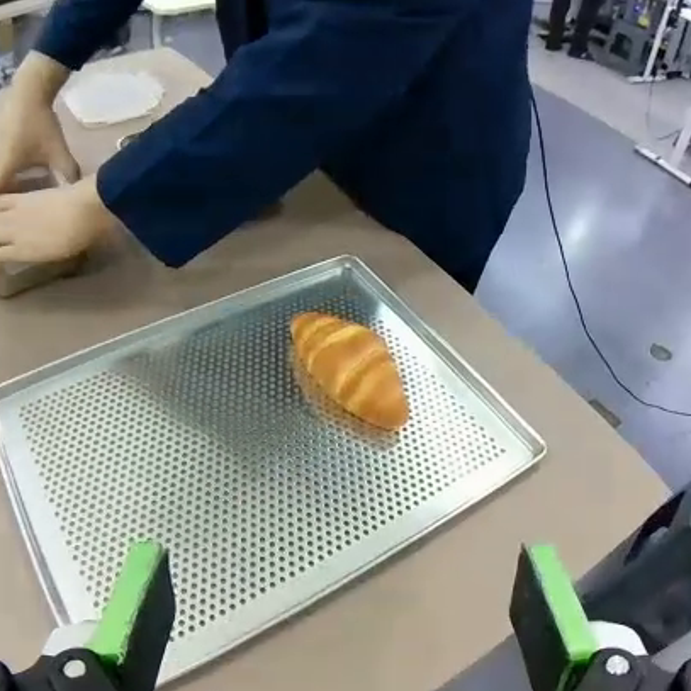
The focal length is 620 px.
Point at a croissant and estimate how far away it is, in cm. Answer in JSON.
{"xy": [350, 369], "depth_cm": 50.6}
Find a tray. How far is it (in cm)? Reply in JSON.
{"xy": [140, 474], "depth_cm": 47.2}
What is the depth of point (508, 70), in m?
0.592
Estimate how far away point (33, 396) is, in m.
0.511
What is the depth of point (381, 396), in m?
0.500
